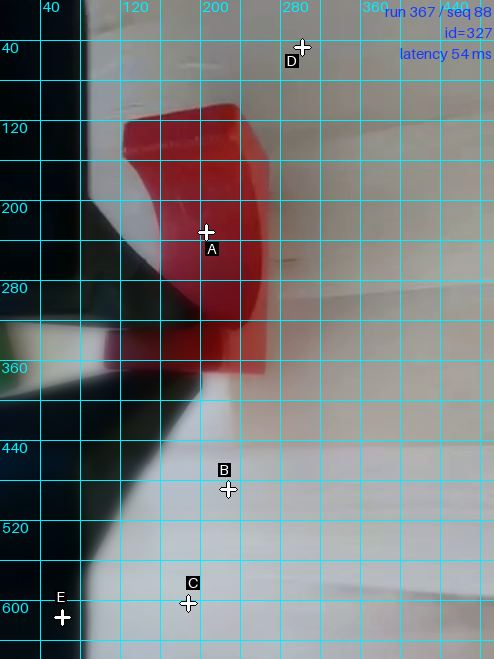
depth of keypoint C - 17.3 centimetres.
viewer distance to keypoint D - 13.3 centimetres.
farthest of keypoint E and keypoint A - Keypoint A.
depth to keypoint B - 16.2 centimetres.
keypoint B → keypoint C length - 5.0 centimetres.
